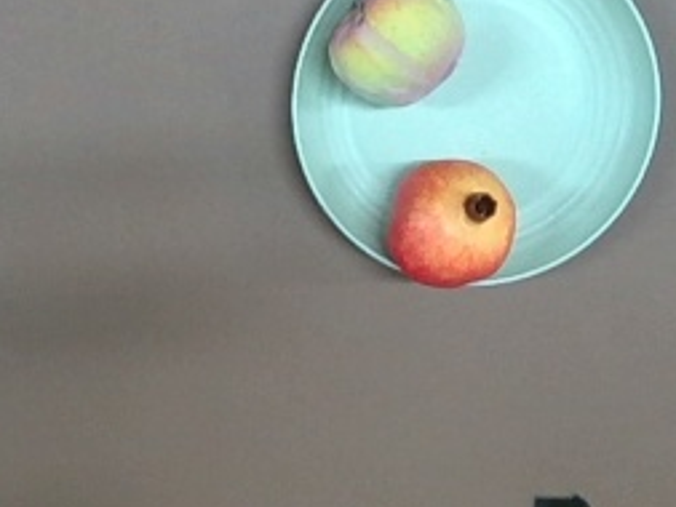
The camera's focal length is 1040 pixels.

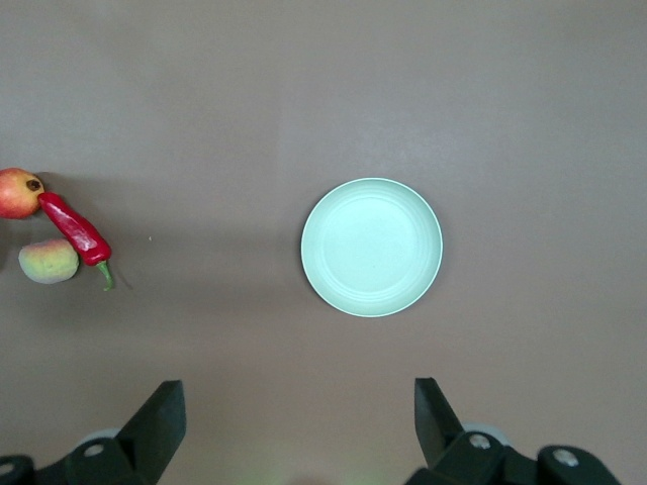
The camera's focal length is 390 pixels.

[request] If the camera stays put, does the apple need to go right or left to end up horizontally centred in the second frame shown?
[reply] right
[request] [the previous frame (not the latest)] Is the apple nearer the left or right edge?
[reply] right
